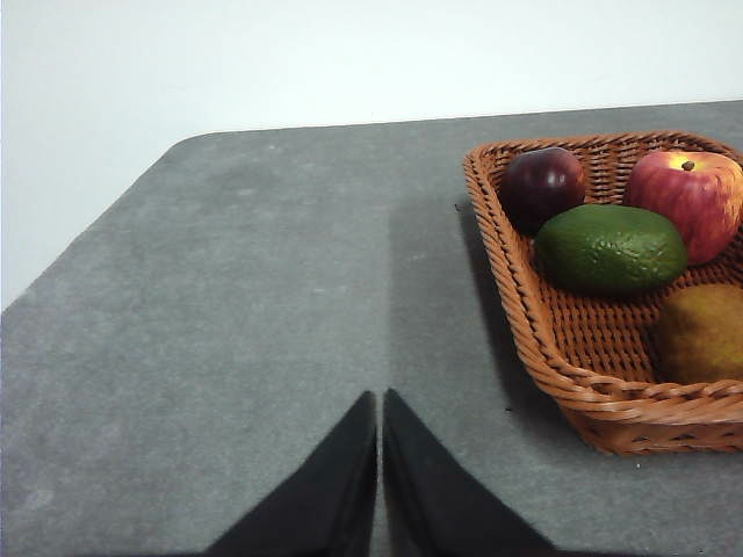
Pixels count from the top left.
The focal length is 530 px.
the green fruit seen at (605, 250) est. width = 55 millimetres
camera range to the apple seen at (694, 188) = 318 millimetres
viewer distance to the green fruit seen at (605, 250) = 301 millimetres
